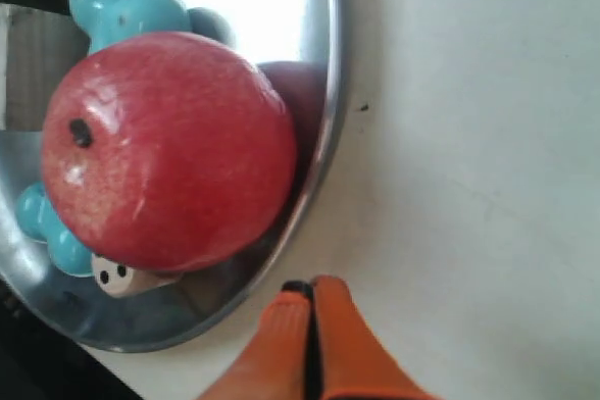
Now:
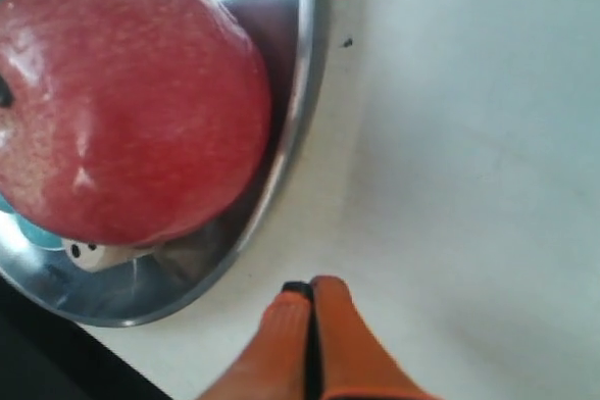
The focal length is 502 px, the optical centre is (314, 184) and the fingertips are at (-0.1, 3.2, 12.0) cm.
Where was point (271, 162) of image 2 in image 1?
[294, 206]
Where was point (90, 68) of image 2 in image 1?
[162, 121]
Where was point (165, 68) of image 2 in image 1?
[220, 123]
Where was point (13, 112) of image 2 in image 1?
[90, 152]
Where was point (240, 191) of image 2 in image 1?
[265, 229]
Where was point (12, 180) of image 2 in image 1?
[80, 208]
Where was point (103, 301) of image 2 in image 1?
[119, 328]
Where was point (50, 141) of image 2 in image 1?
[123, 177]
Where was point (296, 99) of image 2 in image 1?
[320, 152]
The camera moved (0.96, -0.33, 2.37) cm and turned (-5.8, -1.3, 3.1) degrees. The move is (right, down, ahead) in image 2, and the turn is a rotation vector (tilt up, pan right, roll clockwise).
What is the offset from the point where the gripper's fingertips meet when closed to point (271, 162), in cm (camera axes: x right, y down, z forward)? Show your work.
Match in image 1: (294, 206)
Lens distortion: small
Corrected for the turn = (294, 206) rotated by (5.8, 1.3, -3.1) degrees = (305, 156)
Shift in x = 305 - 271 = 34 px
Pixels from centre = 305 - 314 = -9 px
Depth = (focal length * move right - pixels from centre * move ahead) / shift = (502 * 0.96 - (-9) * 2.37) / 34 = (481.92 - (-21.33)) / 34 = 503.25 / 34 = 14.8 cm
Right of the camera = (x - centre x) * depth / focal length = (271 - 314) * 14.8 / 502 = -1.3 cm
Down from the camera = (y - centre y) * depth / focal length = (162 - 184) * 14.8 / 502 = -0.6 cm
Offset = (right, down, depth) - fingertips = (-1.3, -0.6, 14.8) - (-0.1, 3.2, 12.0) = (-1.2, -3.8, 2.8) cm
Would closing now pinch that exact spot? no
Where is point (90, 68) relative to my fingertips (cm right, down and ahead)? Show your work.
Match in image 1: (162, 121)
Lens distortion: small
Corrected for the turn = (162, 121) rotated by (5.8, 1.3, -3.1) degrees = (167, 77)
Shift in x = 167 - 90 = 77 px
Pixels from centre = 167 - 314 = -147 px
Depth = (focal length * move right - pixels from centre * move ahead) / shift = (502 * 0.96 - (-147) * 2.37) / 77 = (481.92 - (-348.39)) / 77 = 830.31 / 77 = 10.8 cm
Right of the camera = (x - centre x) * depth / focal length = (90 - 314) * 10.8 / 502 = -4.8 cm
Down from the camera = (y - centre y) * depth / focal length = (68 - 184) * 10.8 / 502 = -2.5 cm
Offset = (right, down, depth) - fingertips = (-4.8, -2.5, 10.8) - (-0.1, 3.2, 12.0) = (-4.7, -5.7, -1.2) cm
Would closing now pinch that exact spot? no
